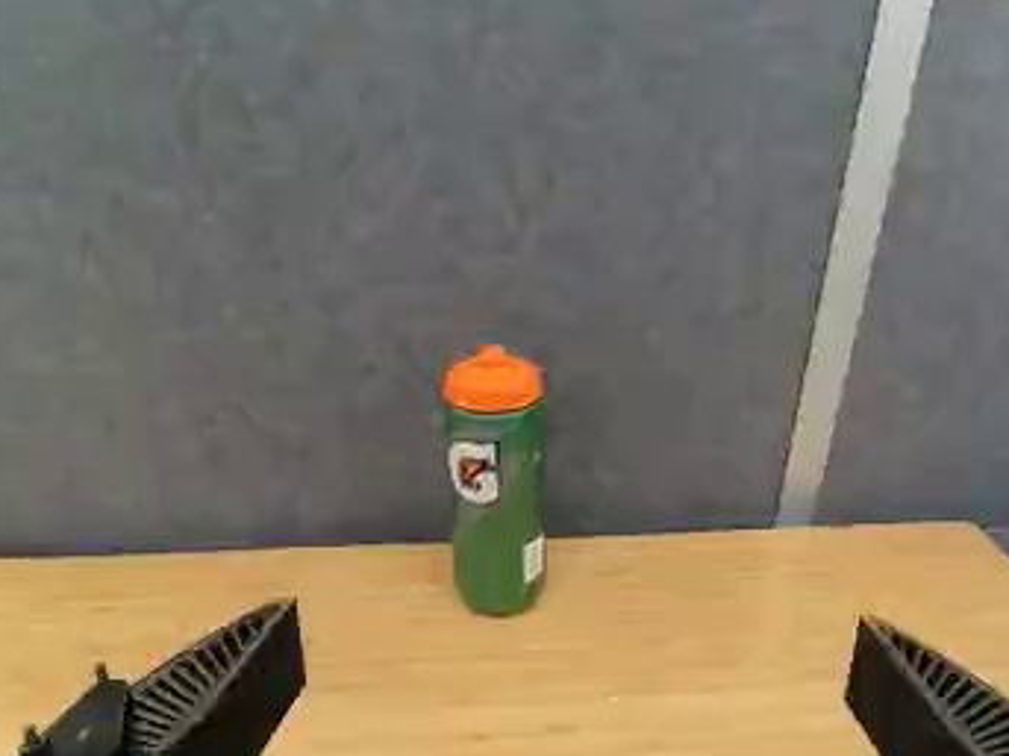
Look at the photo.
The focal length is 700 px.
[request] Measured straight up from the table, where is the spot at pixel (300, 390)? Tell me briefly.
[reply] Its height is 5.7 inches.
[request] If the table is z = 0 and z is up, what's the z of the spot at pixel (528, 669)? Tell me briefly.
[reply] It's 0.0 inches up.
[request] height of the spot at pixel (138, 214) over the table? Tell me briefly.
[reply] Its height is 11.4 inches.
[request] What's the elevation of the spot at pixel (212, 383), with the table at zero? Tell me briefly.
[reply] Its height is 6.0 inches.
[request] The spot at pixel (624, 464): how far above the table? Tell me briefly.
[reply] Its height is 2.5 inches.
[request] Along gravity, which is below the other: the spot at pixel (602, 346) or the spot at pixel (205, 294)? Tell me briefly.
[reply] The spot at pixel (602, 346) is lower.
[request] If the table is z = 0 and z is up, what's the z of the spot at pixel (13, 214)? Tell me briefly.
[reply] It's 11.4 inches up.
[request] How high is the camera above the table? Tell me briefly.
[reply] The camera is at 15.8 inches.
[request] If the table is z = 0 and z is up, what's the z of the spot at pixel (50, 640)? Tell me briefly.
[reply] It's 0.0 inches up.
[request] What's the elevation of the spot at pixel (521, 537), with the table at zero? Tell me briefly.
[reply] Its height is 3.1 inches.
